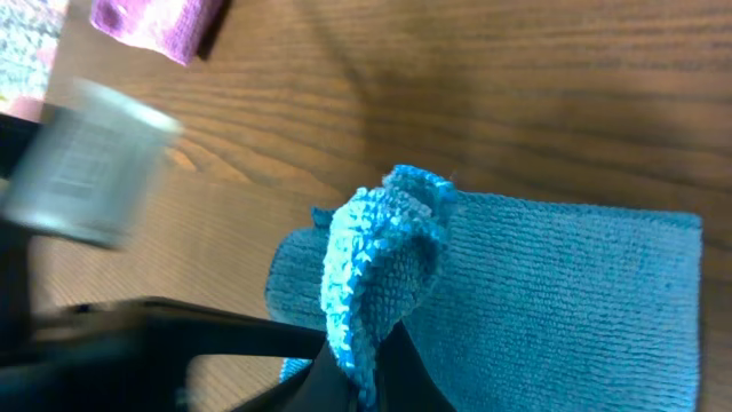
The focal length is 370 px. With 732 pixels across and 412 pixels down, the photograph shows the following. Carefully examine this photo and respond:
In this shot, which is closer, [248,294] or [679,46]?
[679,46]

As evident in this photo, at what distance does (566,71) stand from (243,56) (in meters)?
0.236

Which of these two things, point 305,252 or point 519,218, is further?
point 305,252

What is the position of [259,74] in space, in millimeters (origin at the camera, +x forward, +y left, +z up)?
(277, 78, 97)

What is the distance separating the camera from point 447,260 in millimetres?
165

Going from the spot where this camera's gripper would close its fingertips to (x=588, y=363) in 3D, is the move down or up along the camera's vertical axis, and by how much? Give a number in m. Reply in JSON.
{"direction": "down", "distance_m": 0.024}

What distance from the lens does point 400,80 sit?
0.203 m

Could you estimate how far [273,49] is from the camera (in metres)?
0.272

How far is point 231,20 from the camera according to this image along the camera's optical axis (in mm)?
311

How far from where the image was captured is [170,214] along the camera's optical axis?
1.051 feet

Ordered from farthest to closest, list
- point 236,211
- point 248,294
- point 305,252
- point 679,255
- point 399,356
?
1. point 236,211
2. point 248,294
3. point 305,252
4. point 679,255
5. point 399,356

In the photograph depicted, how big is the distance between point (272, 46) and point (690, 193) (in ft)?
0.844

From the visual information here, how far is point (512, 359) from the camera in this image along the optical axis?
14.7cm

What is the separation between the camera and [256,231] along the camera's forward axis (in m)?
0.252

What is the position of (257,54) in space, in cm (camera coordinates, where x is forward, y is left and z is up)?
(28.2, 8.0, 11.5)

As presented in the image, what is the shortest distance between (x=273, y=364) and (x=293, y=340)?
10.6cm

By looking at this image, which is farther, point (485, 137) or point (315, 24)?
point (315, 24)

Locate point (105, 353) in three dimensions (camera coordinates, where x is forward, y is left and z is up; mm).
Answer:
(87, 61, -35)

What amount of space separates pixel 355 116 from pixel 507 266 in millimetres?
119

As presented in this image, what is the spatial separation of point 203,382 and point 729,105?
0.315 m

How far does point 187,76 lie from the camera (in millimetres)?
342

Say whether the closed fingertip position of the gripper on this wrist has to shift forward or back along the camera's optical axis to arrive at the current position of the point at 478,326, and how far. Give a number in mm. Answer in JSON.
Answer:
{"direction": "forward", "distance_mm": 61}

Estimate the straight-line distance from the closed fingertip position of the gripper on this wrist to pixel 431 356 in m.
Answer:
0.081

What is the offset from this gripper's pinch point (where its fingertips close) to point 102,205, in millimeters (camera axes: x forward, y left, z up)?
(4, 70, 35)

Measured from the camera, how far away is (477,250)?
0.161 meters

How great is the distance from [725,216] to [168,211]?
1.154ft

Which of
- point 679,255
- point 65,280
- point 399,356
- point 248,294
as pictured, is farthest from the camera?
point 65,280
